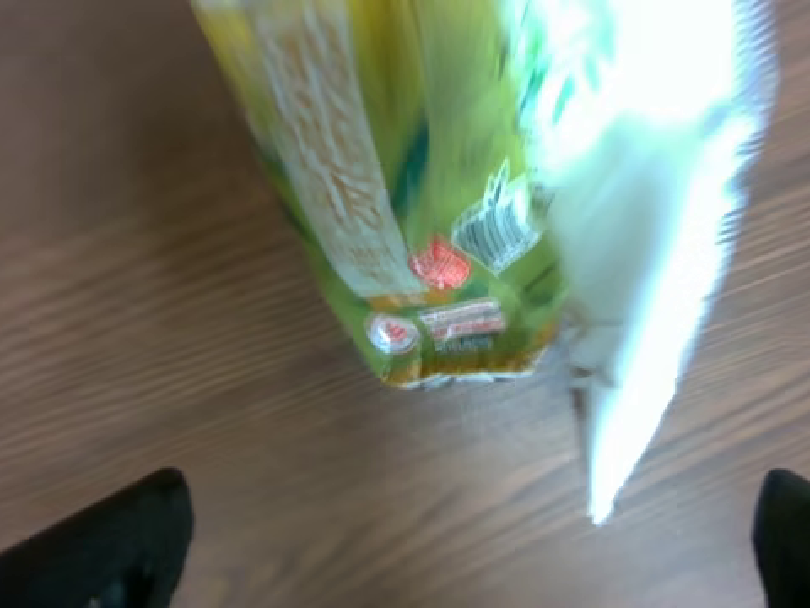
**Question:** what's the forward distance to the green packet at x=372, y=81 from the fingertips along the gripper's axis
**Answer:** 0.05 m

